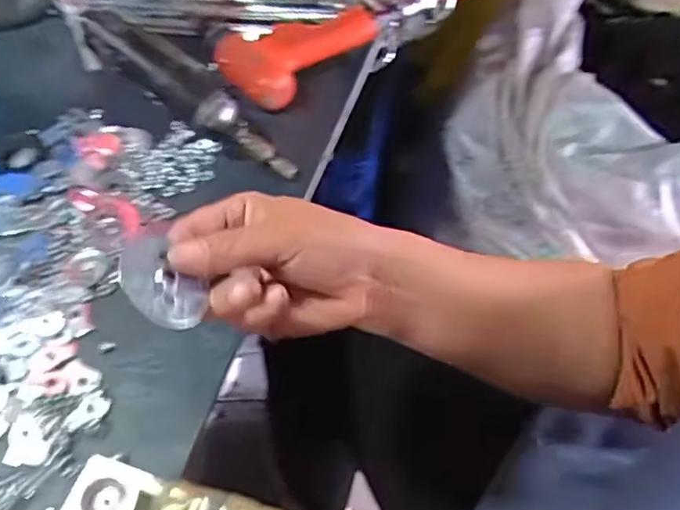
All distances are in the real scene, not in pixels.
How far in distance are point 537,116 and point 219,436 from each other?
531 mm

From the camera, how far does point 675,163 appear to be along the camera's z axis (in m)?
0.59

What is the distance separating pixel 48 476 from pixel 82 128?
322mm

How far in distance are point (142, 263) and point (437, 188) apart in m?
0.59

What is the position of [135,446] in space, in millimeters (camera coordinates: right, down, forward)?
(-127, 118, 372)

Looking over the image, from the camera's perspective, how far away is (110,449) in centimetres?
37.2

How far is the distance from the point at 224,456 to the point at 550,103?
56.3 cm

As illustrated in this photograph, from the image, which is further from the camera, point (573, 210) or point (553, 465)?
point (573, 210)

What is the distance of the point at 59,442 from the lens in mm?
367

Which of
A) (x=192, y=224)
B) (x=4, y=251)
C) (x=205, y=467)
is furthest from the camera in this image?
(x=205, y=467)

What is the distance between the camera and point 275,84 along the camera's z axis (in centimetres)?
54.1

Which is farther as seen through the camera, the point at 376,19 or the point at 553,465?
the point at 376,19

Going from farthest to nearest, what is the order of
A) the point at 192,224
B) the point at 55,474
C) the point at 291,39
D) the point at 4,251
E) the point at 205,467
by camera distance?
the point at 205,467 → the point at 291,39 → the point at 4,251 → the point at 55,474 → the point at 192,224

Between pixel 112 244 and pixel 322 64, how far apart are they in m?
0.27

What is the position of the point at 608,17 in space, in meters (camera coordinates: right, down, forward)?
(0.373, -0.335, 0.907)

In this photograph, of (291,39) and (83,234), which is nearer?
(83,234)

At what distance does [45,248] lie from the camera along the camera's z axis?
45.8cm

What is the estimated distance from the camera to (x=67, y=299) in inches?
16.94

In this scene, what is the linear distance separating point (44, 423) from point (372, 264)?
232 millimetres

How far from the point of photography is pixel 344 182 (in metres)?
0.78

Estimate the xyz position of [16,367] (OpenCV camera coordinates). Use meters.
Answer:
(-0.219, 0.076, 0.398)

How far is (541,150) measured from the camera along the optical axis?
64.0 cm

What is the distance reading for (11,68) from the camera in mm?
640
